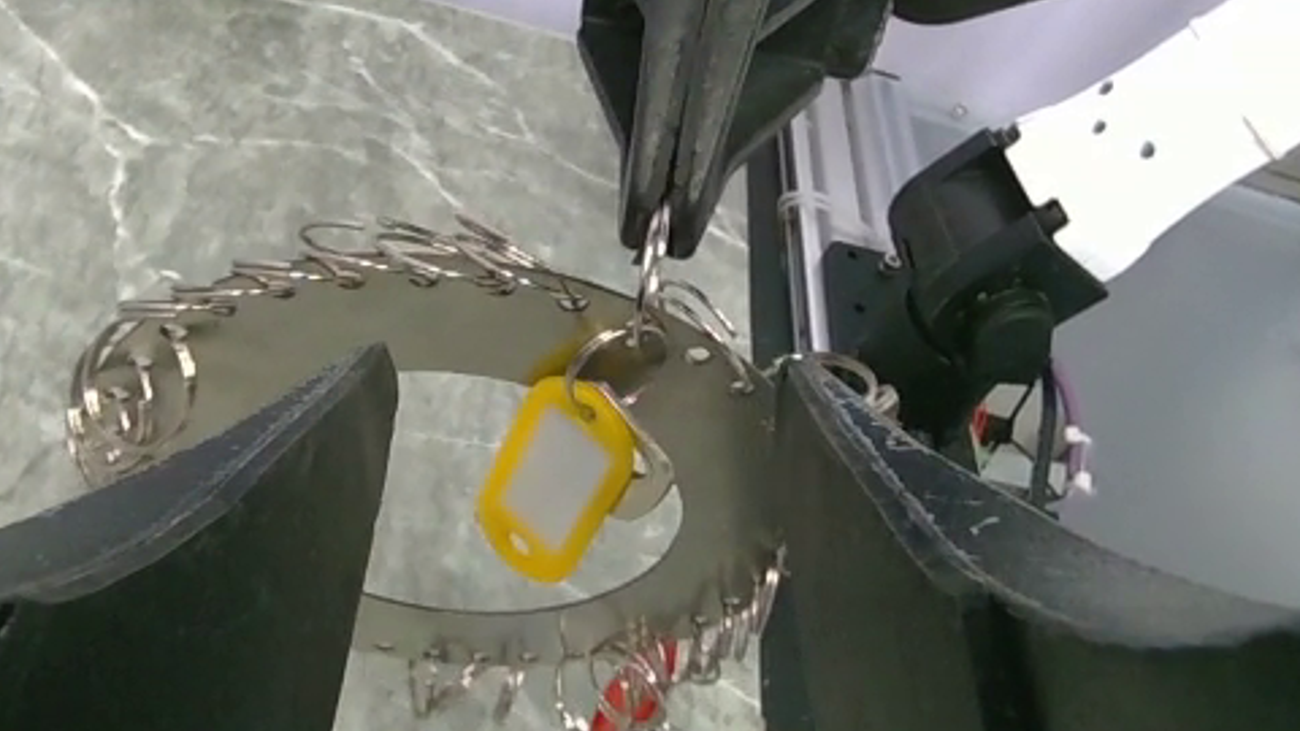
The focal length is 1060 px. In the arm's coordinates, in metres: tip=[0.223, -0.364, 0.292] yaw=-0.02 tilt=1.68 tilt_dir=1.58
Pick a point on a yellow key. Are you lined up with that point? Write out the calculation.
Yellow key: pixel (556, 483)
Spot straight below the gripper: (511, 559)
Gap right in the picture ~ 0.004 m
Gap up in the picture ~ 0.007 m
Picture right, in the arm's axes = (cos(yaw), sin(yaw)) = (cos(-0.02), sin(-0.02)) = (1.000, -0.020)
Picture up, in the arm's axes = (-sin(yaw), cos(yaw)) = (0.020, 1.000)
Move = gap right * picture right + gap up * picture up = 0.004 * (1.000, -0.020) + 0.007 * (0.020, 1.000) = (0.004, 0.007) m
Target = tip + move = (0.223, -0.364) + (0.004, 0.007) = (0.227, -0.357) m
Length of the move = sqrt(0.004**2 + 0.007**2) = 0.008 m
Lined up (within 0.02 m)? 0.008 < 0.02, so yes
